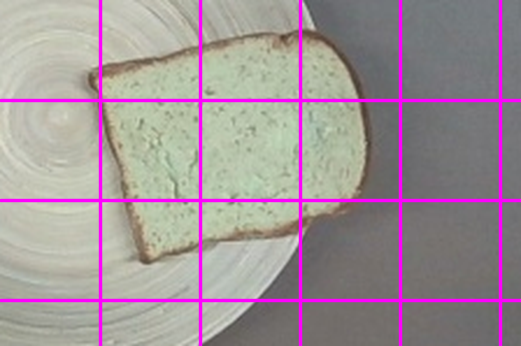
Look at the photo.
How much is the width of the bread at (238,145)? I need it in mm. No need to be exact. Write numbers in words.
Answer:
one hundred thirty-nine millimetres
